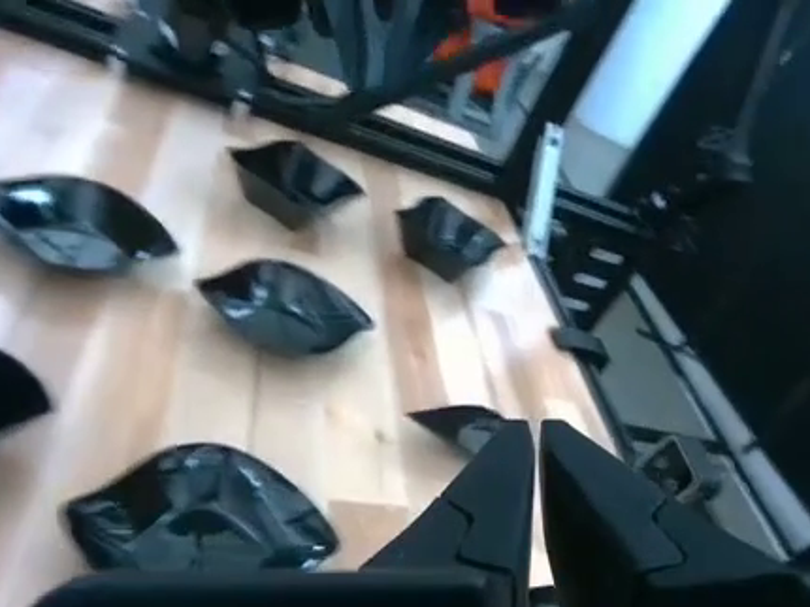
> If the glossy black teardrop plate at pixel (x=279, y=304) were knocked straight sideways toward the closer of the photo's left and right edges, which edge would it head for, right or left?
left
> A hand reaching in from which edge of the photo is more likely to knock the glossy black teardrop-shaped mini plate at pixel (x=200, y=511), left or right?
left
